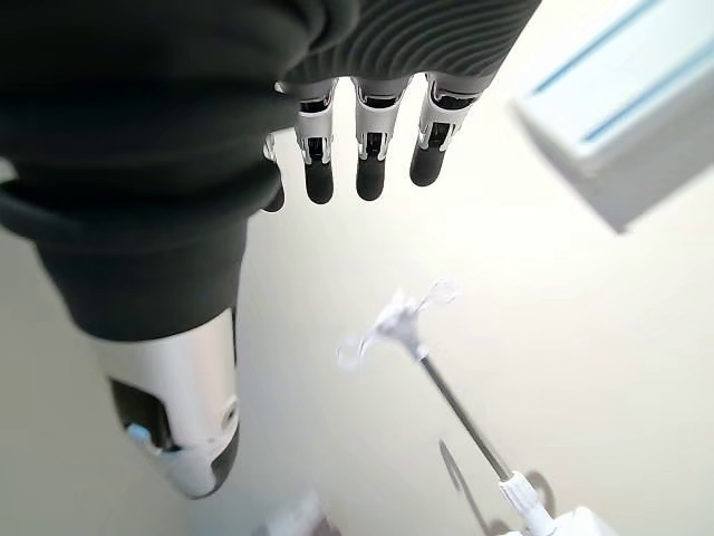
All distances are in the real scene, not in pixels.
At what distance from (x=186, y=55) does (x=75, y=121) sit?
0.01 meters

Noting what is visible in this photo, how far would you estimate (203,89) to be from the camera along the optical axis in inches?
1.60

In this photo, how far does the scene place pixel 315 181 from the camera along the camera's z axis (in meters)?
0.14

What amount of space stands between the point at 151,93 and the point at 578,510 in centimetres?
53.4

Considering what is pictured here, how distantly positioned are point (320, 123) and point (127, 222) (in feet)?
0.31

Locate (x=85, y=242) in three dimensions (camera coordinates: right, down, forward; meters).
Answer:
(-0.032, -0.004, 0.042)

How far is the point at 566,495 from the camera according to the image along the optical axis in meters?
0.44

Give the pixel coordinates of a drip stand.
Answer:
(445,391)

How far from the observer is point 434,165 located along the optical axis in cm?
14.1

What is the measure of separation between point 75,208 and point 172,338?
0.076 feet

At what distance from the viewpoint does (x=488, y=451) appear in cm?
39.5

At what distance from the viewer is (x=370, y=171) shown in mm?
148

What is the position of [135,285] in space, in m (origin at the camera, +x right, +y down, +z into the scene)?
(-0.030, 0.002, 0.048)

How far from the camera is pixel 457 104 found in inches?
4.36

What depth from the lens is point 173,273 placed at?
0.05 m
